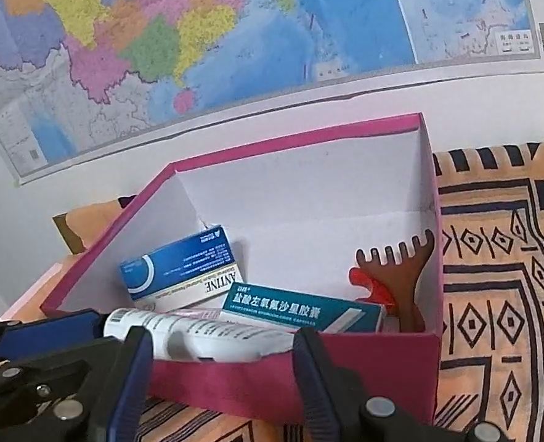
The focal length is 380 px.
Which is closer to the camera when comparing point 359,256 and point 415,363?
point 415,363

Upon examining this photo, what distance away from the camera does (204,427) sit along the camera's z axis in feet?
0.810

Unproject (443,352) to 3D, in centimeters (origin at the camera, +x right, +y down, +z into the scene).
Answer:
(12.6, 9.1, 24.1)

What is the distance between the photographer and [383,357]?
0.510ft

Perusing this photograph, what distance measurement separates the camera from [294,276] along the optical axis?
35.9cm

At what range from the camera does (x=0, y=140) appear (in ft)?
2.089

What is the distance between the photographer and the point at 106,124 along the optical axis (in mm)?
509

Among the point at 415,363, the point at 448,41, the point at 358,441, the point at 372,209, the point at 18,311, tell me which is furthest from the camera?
the point at 18,311

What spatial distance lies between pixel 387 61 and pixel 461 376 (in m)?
0.284

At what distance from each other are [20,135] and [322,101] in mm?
579

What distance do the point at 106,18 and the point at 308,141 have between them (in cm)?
30.8

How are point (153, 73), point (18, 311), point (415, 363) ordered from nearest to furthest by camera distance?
point (415, 363)
point (153, 73)
point (18, 311)

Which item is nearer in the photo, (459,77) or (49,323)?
(49,323)

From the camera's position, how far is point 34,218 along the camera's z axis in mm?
743

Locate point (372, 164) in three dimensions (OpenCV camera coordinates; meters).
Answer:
(0.099, -0.055, 0.360)

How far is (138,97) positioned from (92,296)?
277 mm

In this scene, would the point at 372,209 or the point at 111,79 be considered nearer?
the point at 372,209

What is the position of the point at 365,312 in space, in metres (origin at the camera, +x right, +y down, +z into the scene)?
(0.058, 0.055, 0.225)

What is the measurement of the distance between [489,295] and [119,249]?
0.342 meters

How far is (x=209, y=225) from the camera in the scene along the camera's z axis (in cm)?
47.7

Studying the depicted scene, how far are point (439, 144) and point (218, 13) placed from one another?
0.884ft

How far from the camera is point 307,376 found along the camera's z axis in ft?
0.318

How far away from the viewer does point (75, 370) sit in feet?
0.389
